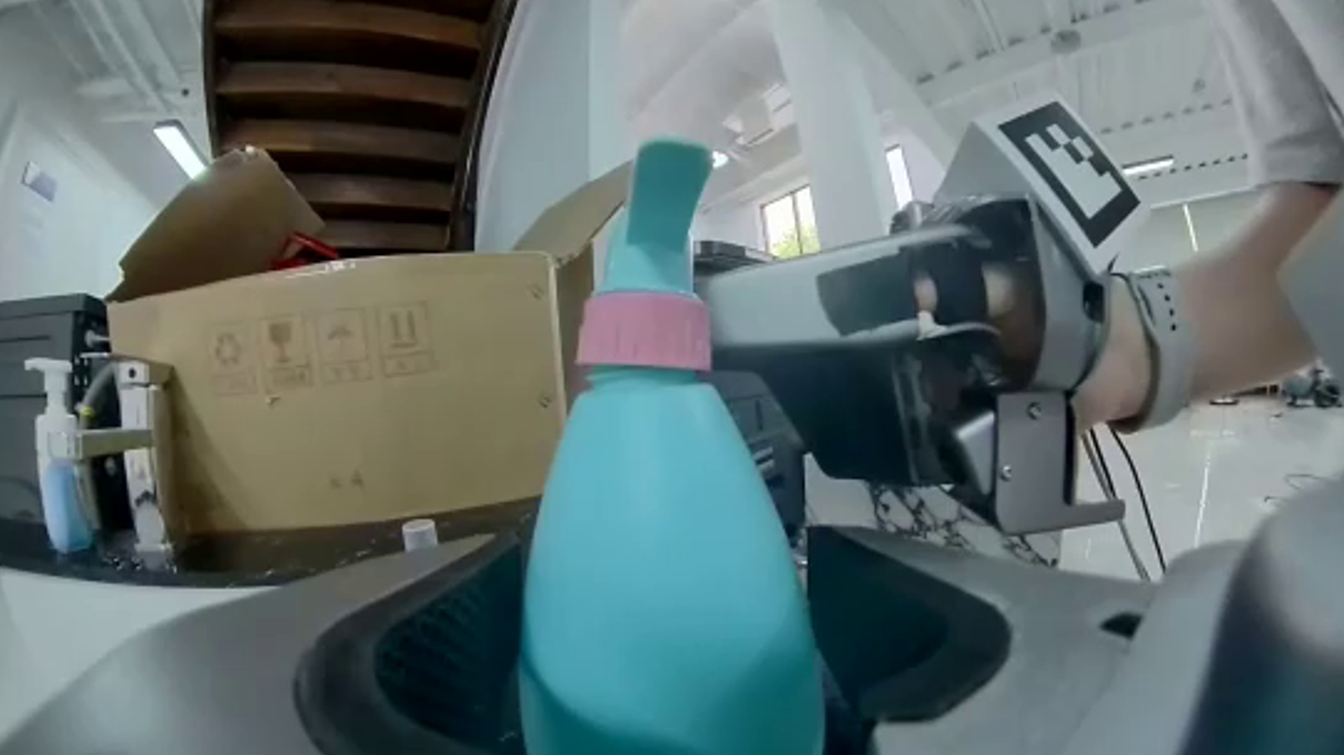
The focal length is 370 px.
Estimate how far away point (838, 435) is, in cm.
15.2
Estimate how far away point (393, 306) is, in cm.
31.9
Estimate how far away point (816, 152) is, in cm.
120.4
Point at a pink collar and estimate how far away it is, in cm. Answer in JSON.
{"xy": [639, 331], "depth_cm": 7.6}
